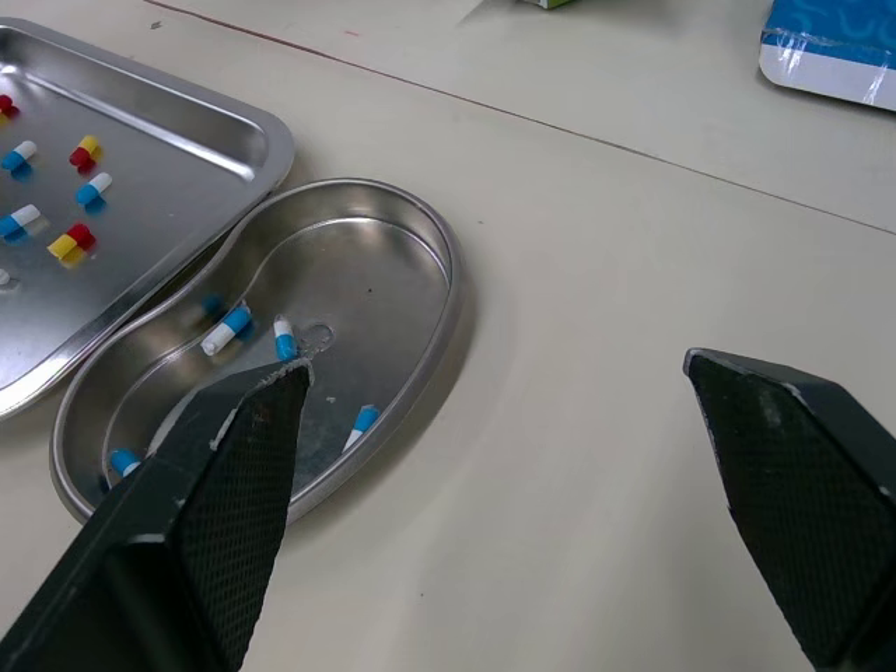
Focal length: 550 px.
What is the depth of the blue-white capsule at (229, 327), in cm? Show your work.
Real size ≈ 2.5 cm
Edges: (205, 352), (249, 308)
Apparent size = √((249 - 205)² + (352 - 308)²) = 62 px
Distance = focal length × real size / apparent size = 550 × 2.5 / 62 = 22.2 cm
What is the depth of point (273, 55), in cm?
35.9
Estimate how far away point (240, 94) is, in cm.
33.5
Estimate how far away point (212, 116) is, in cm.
29.5
